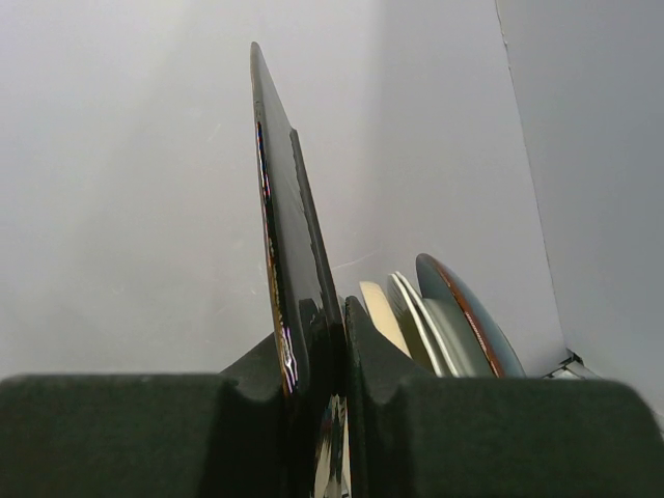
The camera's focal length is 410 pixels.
(1) I need to know: is the point at (297, 28) nearer the camera than the point at (411, 182) is?
(A) No (B) Yes
Solution: (B)
(2) Work out how far the point at (332, 151) is from the point at (297, 28).
(A) 0.29 metres (B) 0.55 metres (C) 0.15 metres
Solution: (C)
(3) Please tell me the depth of the point at (201, 348) as seen from the camera.
(A) 0.79 metres (B) 0.54 metres
Solution: (B)
(4) How far back from the lens is the point at (365, 103)?
(A) 0.81 metres (B) 1.27 metres (C) 0.52 metres
Solution: (C)
(5) how far apart the point at (514, 446) and the point at (411, 182)
(A) 0.90 metres (B) 0.55 metres
Solution: (B)
(6) What's the distance from my viewpoint to the point at (332, 151)?
(A) 1.14 metres (B) 2.47 metres (C) 0.24 metres (D) 0.52 metres
Solution: (D)
(7) How far does the point at (87, 26) lie from the point of view of this shot?
(A) 0.43 metres (B) 0.20 metres
Solution: (A)
(8) distance from camera to the point at (514, 446), in m? No need to be exact.
Solution: 0.03 metres
